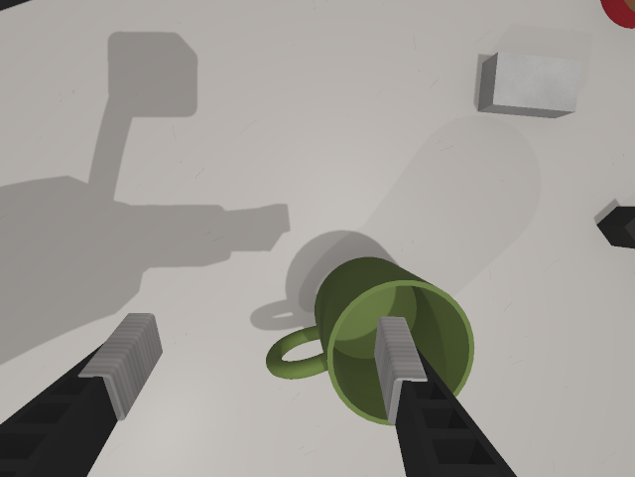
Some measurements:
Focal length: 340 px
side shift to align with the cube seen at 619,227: right by 24.7 centimetres
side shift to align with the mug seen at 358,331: right by 4.9 centimetres
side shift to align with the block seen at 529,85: right by 16.8 centimetres
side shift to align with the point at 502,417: right by 17.4 centimetres
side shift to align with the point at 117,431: left by 13.4 centimetres
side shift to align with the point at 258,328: left by 2.8 centimetres
